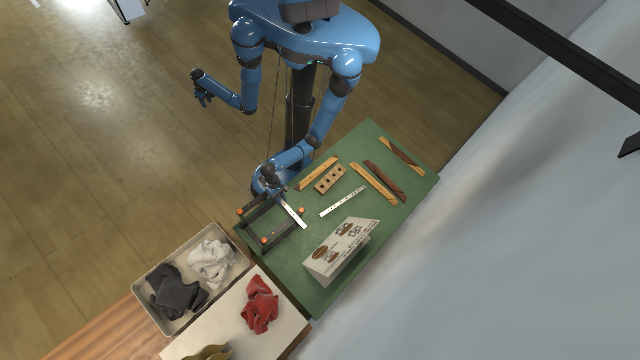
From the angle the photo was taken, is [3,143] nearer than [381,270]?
No

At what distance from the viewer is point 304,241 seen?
5.506 ft

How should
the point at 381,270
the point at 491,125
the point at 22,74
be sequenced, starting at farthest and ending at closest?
the point at 22,74
the point at 491,125
the point at 381,270

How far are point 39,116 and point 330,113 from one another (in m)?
2.903

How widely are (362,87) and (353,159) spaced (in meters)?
1.652

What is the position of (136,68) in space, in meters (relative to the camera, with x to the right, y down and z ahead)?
(-1.942, -1.180, 2.951)

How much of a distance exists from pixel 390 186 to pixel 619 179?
155.2cm

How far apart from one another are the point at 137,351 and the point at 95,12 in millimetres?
3774

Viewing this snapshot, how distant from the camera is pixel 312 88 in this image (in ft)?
5.117

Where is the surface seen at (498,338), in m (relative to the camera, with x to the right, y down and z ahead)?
(0.200, 0.178, 0.312)

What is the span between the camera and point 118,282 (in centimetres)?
206.8

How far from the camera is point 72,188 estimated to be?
2.316 m

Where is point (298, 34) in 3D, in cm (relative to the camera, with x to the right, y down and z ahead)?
(-8.5, -57.4, 110.0)

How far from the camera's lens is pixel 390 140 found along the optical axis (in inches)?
83.09

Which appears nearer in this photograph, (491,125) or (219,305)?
(219,305)

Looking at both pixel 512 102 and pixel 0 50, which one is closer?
pixel 512 102

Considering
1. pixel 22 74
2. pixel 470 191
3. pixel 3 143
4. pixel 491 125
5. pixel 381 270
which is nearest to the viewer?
pixel 470 191

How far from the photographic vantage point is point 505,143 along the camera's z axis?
1.167m

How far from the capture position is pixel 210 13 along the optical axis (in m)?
3.490

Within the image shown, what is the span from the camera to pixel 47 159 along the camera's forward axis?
2.392 m

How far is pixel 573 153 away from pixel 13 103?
12.941 ft

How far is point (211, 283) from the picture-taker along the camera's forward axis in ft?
4.608

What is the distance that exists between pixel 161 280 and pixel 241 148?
5.120 ft
